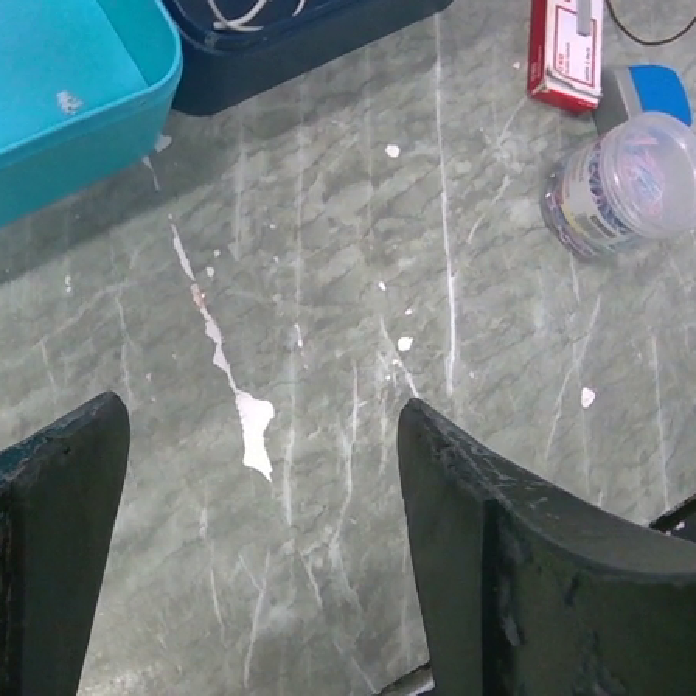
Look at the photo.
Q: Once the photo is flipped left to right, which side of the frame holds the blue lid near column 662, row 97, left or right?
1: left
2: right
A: 1
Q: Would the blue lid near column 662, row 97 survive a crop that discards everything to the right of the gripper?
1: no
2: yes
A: 1
